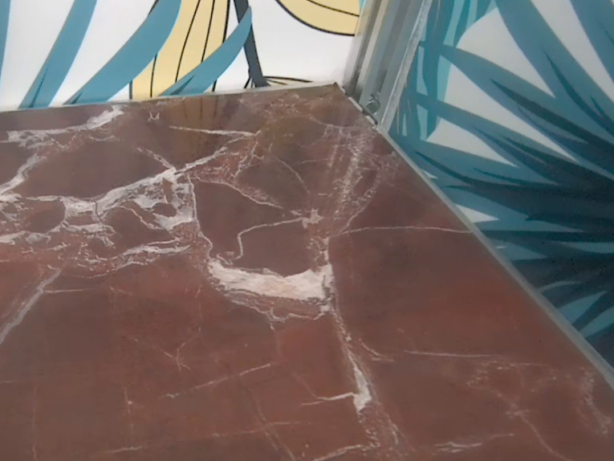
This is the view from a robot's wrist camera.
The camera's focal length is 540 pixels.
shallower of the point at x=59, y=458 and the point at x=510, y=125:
the point at x=59, y=458
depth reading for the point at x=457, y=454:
0.24 m
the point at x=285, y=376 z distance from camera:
0.25 m
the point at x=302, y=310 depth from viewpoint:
0.28 m
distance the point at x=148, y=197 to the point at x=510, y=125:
0.25 m
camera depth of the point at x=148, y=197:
0.32 m
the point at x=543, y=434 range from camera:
0.26 m
